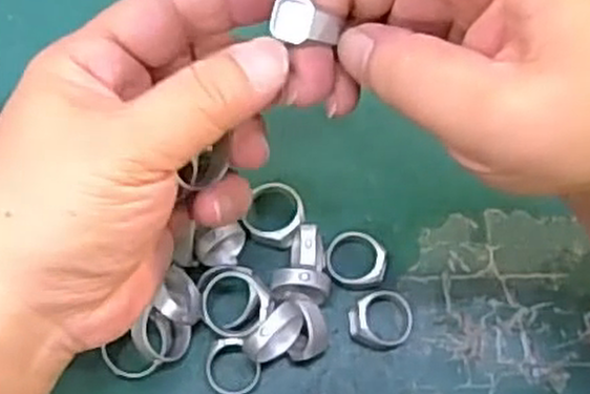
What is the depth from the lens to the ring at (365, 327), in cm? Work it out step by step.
Edge pixels: (349, 320), (413, 320)
True size across the view ≈ 2.5 cm
Apparent size = 413 − 349 = 64 px
Focal length ≈ 810 px
Distance = focal length × true size / apparent size = 810 × 2.5 / 64 = 31.6 cm
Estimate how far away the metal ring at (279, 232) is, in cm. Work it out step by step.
Edge pixels: (273, 181), (274, 245)
True size across the view ≈ 2.5 cm
Apparent size = √((274 − 273)² + (245 − 181)²) = 64 px
Distance = focal length × true size / apparent size = 810 × 2.5 / 64 = 31.6 cm
